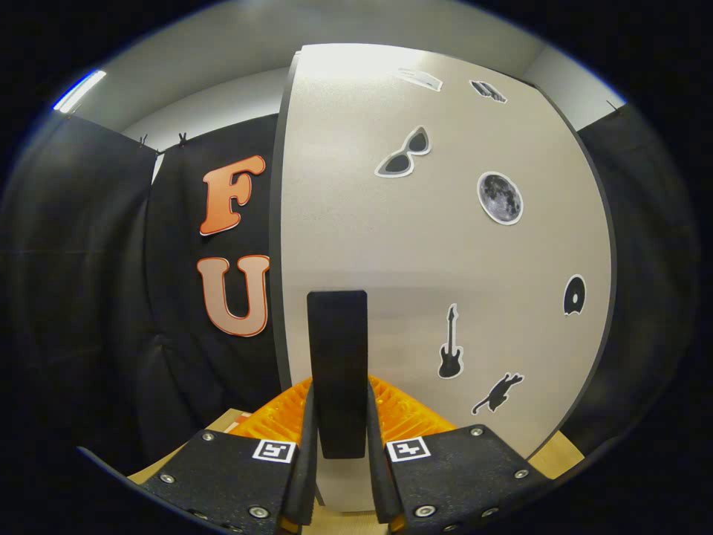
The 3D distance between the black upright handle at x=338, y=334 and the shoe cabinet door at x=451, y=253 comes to 97 millimeters.
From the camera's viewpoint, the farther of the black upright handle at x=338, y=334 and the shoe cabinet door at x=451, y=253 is the shoe cabinet door.
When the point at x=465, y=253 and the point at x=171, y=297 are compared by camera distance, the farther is the point at x=171, y=297.
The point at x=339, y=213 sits 156 millimeters from the camera.
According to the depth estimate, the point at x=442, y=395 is 157 millimeters from the camera.
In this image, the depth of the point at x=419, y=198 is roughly 157 millimeters.
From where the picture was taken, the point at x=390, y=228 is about 157 millimeters away.
